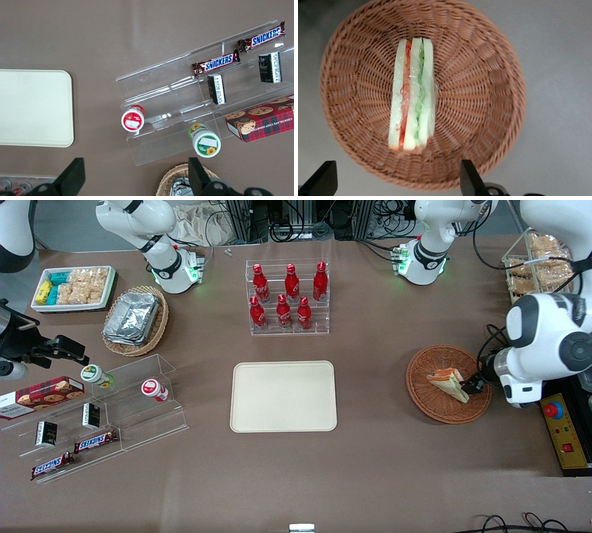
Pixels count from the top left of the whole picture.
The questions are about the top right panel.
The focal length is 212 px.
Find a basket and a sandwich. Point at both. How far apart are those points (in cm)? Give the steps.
Basket: pixel (479, 95), depth ≈ 31.5 cm
Sandwich: pixel (412, 95), depth ≈ 24.8 cm
Difference across the image ≈ 9.5 cm
Depth difference = 31.5 - 24.8 = 6.7 cm
Distance = sqrt(difference across the image^2 + depth difference^2) = sqrt(9.5^2 + 6.7^2) = 11.6 cm
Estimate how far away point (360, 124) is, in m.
0.362
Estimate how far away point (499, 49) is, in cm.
25.0
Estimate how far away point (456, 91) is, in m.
0.317
